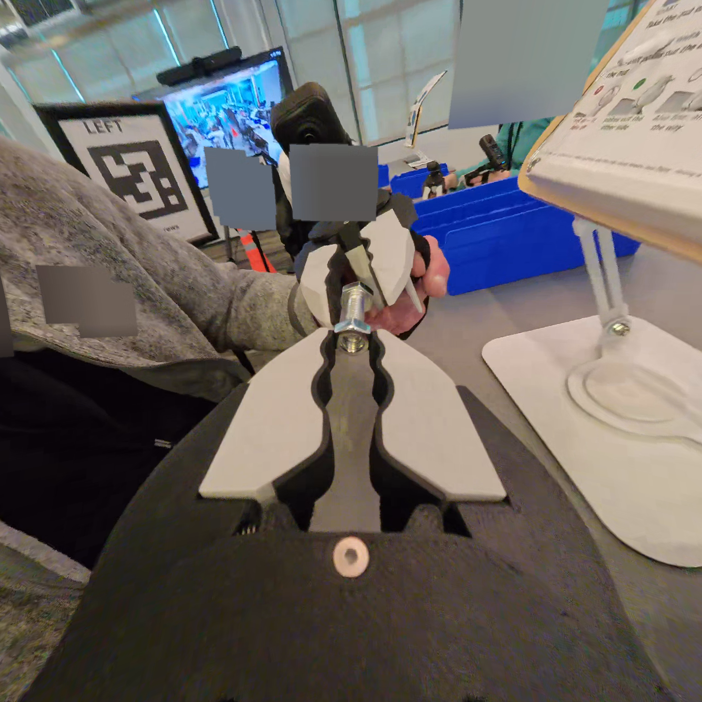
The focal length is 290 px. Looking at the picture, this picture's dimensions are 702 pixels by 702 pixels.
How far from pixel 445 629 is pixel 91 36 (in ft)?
19.440

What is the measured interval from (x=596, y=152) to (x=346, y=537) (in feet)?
0.929

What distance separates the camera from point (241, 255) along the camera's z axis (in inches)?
150.84

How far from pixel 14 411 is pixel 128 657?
281mm

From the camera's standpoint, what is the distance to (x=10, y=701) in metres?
0.174

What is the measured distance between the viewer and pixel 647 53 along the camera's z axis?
0.199 m

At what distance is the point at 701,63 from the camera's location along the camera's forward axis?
0.535ft

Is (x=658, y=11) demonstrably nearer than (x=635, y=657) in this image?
No

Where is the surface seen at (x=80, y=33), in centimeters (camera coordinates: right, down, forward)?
(-316.0, -370.2, 343.7)

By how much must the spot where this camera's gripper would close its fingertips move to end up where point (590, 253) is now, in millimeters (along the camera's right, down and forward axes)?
(200, -73, 101)

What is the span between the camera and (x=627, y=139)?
18.4 cm

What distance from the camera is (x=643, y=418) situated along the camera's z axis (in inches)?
8.72

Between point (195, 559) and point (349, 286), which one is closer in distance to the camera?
point (195, 559)

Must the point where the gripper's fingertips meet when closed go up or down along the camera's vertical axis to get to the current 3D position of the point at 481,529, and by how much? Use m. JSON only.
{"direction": "down", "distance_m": 0.043}

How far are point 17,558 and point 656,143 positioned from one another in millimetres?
451

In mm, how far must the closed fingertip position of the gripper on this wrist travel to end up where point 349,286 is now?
29

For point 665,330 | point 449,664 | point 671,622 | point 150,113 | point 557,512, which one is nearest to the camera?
point 449,664

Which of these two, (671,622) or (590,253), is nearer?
(671,622)

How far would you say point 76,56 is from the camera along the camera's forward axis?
11.648ft

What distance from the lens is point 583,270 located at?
41.9cm

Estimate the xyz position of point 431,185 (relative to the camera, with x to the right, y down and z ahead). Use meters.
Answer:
(0.295, -0.608, 1.083)

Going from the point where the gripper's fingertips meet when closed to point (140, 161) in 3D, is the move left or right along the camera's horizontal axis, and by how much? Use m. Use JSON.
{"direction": "left", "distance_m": 0.481}

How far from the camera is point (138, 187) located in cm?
68.0

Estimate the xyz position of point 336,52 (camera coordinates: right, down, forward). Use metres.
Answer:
(-0.186, -3.837, 3.790)

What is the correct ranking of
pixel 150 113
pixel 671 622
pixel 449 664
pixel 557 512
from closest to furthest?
pixel 449 664 < pixel 557 512 < pixel 671 622 < pixel 150 113

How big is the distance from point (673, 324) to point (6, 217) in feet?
2.050

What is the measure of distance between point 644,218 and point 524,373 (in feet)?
0.568
